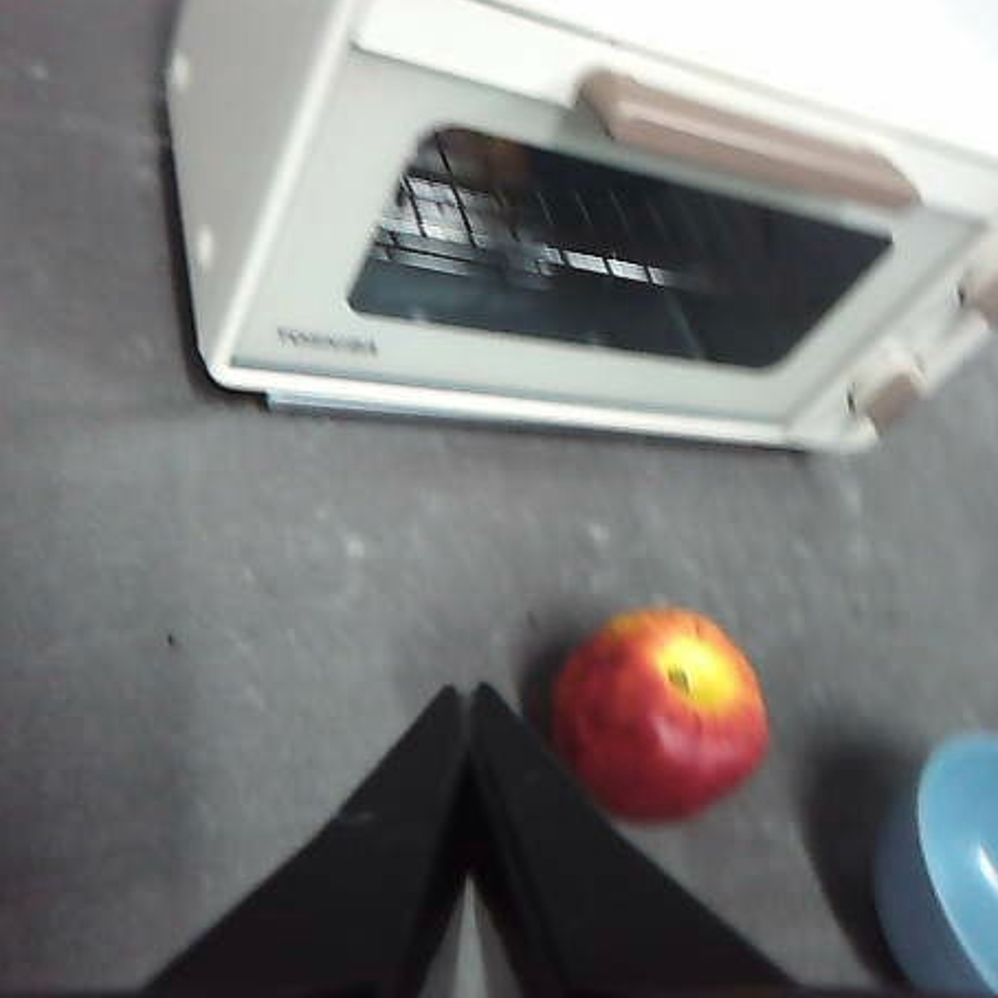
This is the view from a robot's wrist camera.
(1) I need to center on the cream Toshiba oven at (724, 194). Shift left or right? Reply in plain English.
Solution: Right, that's it.
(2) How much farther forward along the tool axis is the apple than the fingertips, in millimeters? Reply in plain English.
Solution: Roughly 173 millimetres.
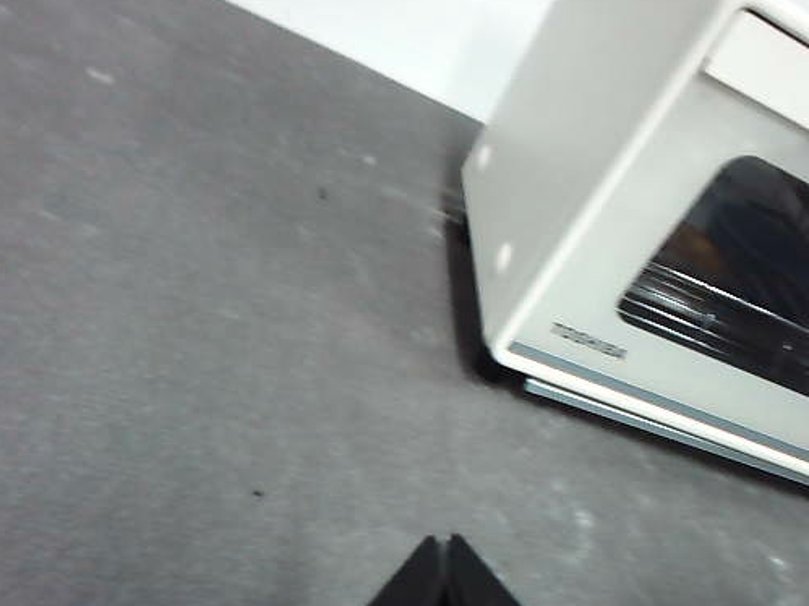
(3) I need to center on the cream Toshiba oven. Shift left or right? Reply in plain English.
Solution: Right, that's it.
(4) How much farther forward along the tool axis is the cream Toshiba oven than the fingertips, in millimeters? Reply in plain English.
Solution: Roughly 202 millimetres.
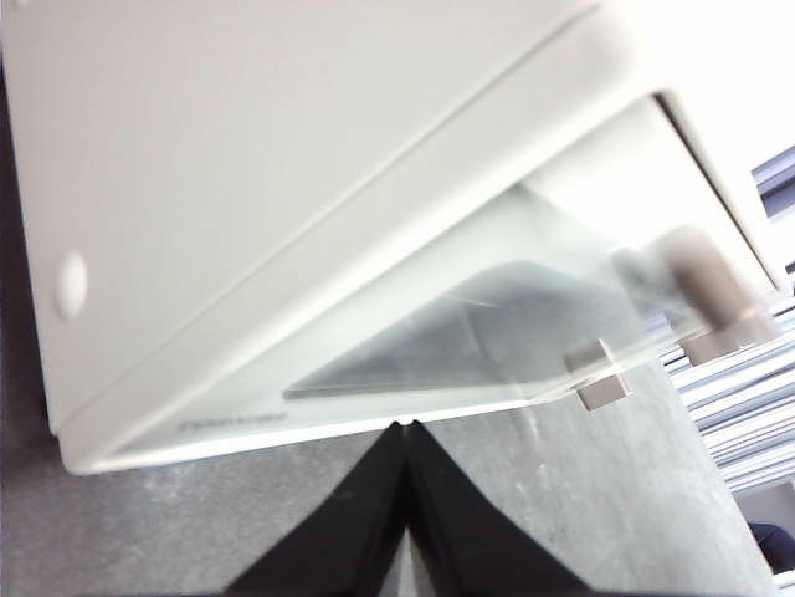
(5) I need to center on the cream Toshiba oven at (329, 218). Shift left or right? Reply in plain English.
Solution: Left, that's it.
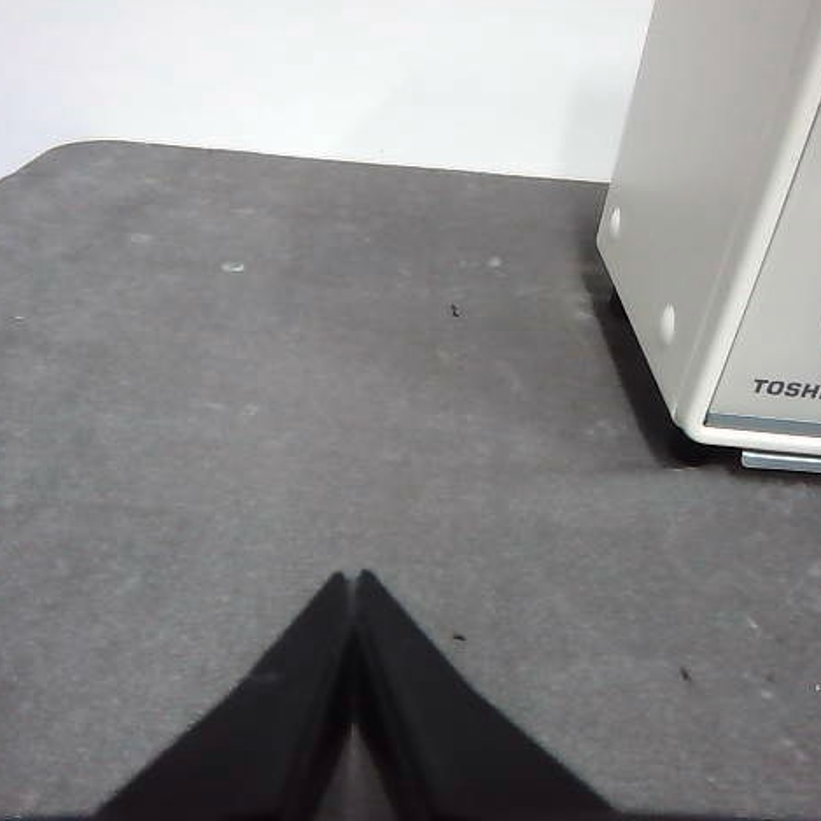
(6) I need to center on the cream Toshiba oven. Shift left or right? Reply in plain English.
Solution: Right, that's it.
